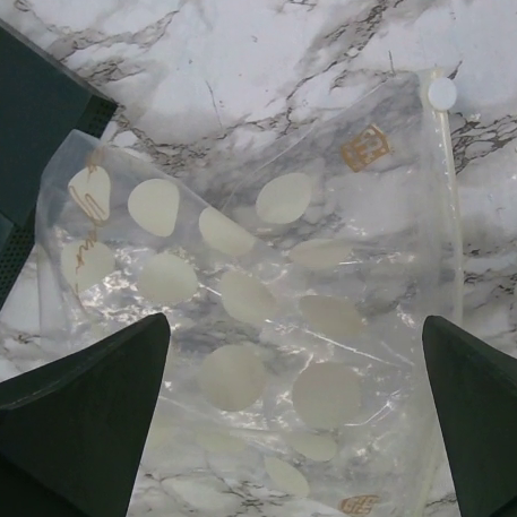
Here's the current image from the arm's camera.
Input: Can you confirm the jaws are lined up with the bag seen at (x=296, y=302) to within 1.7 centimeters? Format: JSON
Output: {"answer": false}
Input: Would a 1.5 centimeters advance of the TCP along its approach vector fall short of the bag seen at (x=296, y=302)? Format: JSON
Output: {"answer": true}
